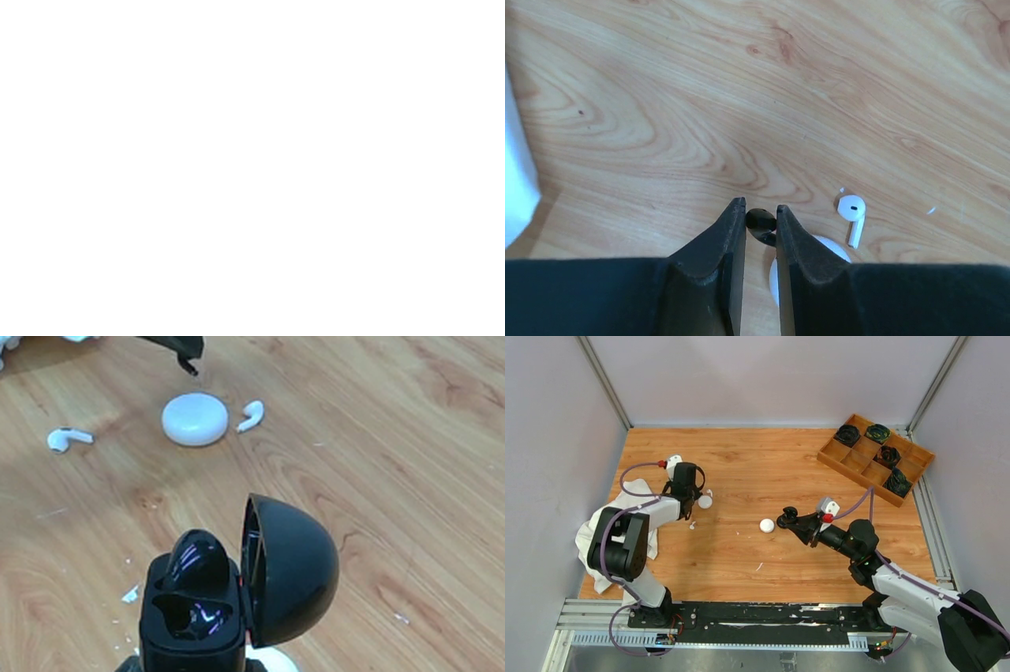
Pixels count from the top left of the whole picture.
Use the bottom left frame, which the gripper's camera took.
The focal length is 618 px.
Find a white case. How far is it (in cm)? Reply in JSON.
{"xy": [197, 417], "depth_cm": 45.1}
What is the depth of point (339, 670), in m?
0.34
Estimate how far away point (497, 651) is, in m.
0.34
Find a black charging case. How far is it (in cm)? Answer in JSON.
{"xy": [192, 642], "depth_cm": 11.6}
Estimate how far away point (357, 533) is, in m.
0.40
